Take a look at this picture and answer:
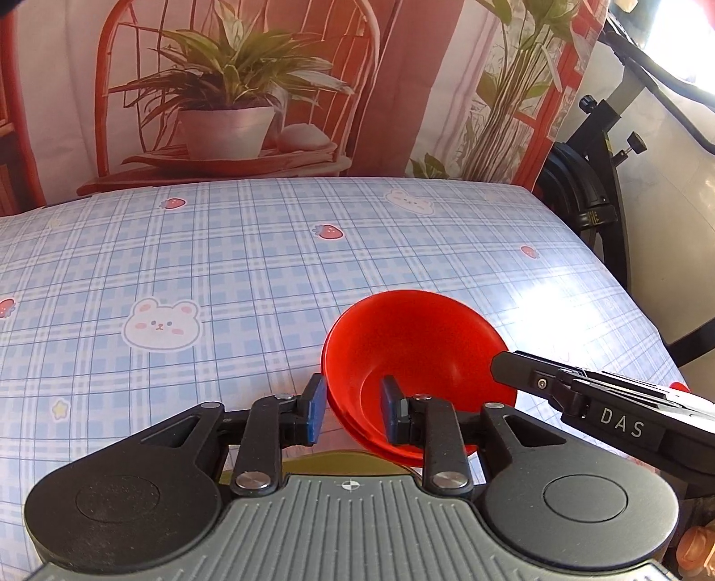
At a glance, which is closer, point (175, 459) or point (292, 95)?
point (175, 459)

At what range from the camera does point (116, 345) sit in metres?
0.206

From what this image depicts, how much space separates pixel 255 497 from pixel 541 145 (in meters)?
0.825

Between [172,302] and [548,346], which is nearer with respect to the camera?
[172,302]

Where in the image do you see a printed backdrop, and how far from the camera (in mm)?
[233,90], 366 mm

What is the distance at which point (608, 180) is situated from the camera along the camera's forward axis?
1.960ft

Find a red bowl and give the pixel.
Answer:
[420,358]

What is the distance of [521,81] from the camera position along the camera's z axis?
1.551 ft

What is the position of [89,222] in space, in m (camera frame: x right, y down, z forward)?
(-0.294, -0.089, 0.282)

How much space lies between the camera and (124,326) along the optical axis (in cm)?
21.8

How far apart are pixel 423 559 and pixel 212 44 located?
48.9cm

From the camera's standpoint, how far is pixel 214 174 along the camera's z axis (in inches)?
17.83

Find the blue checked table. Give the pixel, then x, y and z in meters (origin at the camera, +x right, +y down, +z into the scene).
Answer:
(224, 277), at (-0.108, -0.021, 0.271)

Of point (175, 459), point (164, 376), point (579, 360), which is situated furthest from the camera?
point (579, 360)

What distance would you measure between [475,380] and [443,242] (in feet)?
0.678

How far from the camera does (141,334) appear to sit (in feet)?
0.715

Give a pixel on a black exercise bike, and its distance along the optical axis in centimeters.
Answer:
(599,170), 61.4 centimeters

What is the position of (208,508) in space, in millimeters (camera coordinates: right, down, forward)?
(-26, 38, 48)

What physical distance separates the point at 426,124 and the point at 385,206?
25.3cm

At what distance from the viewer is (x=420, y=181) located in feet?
1.538

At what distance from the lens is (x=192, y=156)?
1.379 ft
